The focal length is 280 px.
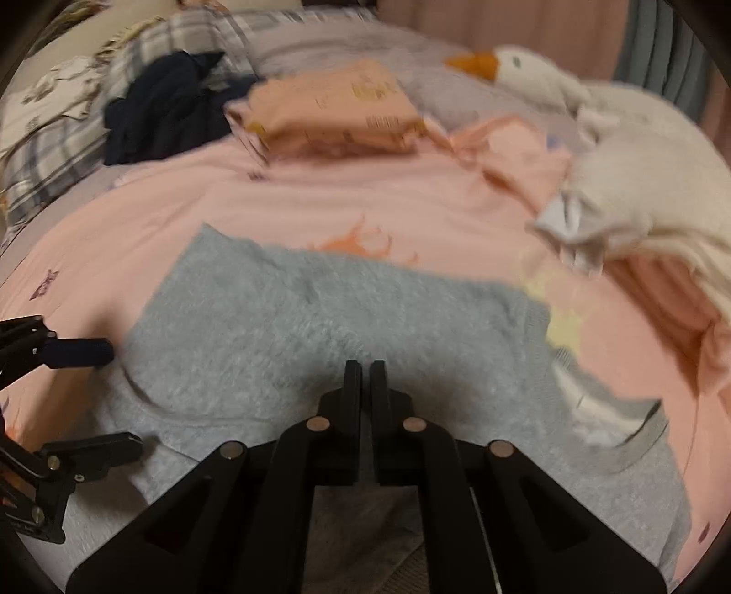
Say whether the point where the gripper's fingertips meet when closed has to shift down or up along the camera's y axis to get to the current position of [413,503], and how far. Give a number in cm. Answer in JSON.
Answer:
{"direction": "down", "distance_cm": 4.8}

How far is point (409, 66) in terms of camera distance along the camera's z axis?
0.334 m

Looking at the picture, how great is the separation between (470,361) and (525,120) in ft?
0.936

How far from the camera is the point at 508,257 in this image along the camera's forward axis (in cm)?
18.3

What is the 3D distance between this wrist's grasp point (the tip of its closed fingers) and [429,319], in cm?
4.2

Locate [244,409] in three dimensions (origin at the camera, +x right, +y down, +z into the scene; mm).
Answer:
(-55, 49, 110)

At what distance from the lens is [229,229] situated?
0.611ft

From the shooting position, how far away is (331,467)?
62mm

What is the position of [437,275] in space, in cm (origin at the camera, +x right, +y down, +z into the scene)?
(4.1, -1.4, 15.6)

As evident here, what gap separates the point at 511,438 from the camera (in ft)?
0.349

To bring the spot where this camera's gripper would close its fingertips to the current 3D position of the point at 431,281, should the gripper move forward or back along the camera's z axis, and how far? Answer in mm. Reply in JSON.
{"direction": "forward", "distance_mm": 25}

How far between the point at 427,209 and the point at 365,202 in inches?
1.93

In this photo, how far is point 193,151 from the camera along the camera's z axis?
0.861 ft

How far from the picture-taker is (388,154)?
0.250 meters

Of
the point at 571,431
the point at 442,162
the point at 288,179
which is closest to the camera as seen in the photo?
the point at 571,431

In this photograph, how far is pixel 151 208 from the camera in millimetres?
204

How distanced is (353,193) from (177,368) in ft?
0.586

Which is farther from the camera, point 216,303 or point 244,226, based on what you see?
point 244,226

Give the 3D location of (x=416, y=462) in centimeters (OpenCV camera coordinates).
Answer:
(1.3, 4.3, 6.4)

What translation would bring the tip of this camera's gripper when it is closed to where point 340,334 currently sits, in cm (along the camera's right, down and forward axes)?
(-1.3, -2.0, 0.3)

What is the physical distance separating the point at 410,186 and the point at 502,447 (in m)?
0.216

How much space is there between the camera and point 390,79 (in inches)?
8.67

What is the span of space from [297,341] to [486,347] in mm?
94

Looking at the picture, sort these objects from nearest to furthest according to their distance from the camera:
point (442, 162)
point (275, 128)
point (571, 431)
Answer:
point (571, 431) < point (275, 128) < point (442, 162)

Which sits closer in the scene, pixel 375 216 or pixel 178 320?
pixel 178 320

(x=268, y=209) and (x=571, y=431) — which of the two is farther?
(x=268, y=209)

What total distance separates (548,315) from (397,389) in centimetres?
10.8
